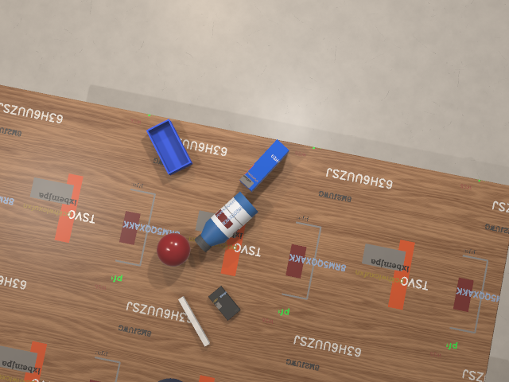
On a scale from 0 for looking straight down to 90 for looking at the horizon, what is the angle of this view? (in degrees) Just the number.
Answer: 3
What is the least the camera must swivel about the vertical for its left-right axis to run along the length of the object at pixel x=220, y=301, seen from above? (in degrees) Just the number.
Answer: 50
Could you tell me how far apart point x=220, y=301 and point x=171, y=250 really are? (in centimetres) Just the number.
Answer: 12.8
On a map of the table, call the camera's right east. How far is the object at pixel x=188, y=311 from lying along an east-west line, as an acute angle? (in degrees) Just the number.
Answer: 60
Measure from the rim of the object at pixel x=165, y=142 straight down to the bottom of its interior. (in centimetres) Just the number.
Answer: 2.1
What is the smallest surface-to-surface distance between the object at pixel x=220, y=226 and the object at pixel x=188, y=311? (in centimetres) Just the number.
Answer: 8.9
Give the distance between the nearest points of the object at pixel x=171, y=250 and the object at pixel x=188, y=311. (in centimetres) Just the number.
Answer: 5.7
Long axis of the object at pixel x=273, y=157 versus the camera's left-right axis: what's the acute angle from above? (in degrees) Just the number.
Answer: 47
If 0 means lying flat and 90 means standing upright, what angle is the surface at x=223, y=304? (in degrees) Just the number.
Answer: 0
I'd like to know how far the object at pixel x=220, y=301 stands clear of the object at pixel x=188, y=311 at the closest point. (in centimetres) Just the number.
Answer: 3.8
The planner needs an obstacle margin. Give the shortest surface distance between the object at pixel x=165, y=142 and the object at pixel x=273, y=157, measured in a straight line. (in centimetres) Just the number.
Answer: 9.0
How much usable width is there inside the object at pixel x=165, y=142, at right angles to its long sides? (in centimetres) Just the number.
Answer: 3.9
